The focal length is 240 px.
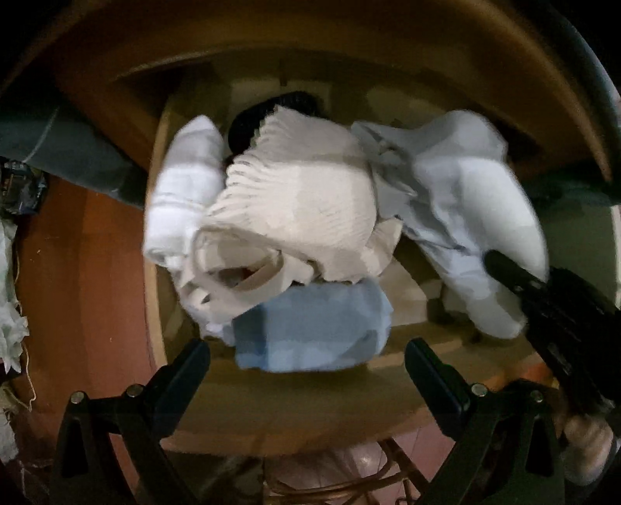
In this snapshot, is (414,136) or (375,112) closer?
(414,136)

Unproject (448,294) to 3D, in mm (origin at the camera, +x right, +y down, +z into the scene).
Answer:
(150, 28, 221)

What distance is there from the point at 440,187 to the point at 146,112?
0.22 metres

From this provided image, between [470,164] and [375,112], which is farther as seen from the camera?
[375,112]

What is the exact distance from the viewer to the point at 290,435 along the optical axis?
103 millimetres

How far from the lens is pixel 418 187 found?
0.12m

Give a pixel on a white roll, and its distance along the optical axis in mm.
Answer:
[182, 202], 112 mm

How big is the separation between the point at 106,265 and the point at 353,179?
580mm

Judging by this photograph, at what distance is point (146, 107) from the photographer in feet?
0.41

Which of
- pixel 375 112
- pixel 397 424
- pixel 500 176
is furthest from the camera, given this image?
pixel 375 112

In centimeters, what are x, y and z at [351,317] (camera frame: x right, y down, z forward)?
(2.5, 2.8, 13.0)

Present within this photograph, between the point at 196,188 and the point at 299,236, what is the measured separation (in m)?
0.06

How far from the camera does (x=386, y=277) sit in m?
0.23

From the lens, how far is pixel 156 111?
13.9 centimetres

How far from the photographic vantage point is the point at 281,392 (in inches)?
5.45

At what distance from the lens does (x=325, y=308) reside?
0.13 meters

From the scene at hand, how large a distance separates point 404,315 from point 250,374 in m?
0.16

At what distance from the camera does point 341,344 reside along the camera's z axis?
0.417ft
